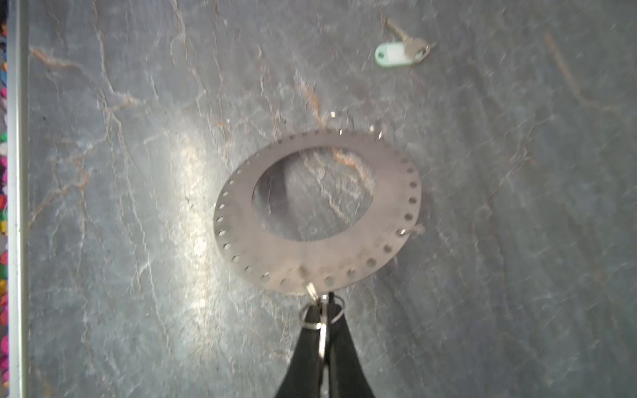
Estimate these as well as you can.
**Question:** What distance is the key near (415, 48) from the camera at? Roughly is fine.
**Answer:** 22 centimeters.

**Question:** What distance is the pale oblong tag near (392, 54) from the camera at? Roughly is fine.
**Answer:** 22 centimeters.

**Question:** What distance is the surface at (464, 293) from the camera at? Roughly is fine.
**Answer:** 20 centimeters.

